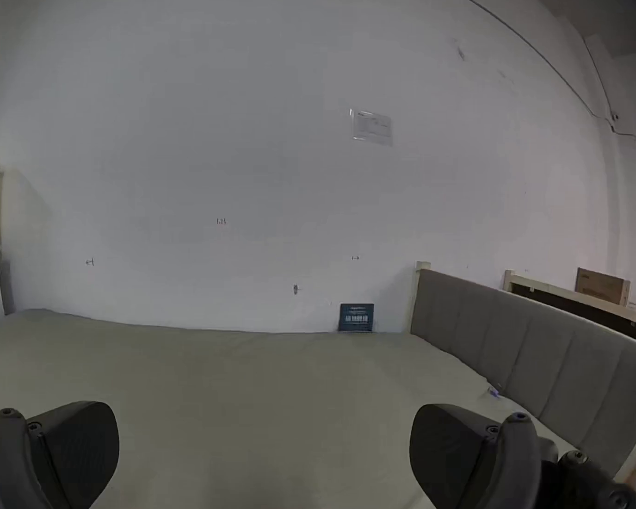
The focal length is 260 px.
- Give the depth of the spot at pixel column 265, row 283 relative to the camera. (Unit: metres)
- 1.110m, roughly.
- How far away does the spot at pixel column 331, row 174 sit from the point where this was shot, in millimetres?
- About 1149mm.
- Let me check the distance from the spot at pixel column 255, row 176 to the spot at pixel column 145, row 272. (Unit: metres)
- I'd say 0.639m.
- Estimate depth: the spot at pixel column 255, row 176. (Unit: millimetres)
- Maybe 1061mm.
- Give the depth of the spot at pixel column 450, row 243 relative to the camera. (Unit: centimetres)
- It's 135.4cm away.
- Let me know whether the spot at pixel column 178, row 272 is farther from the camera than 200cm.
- no
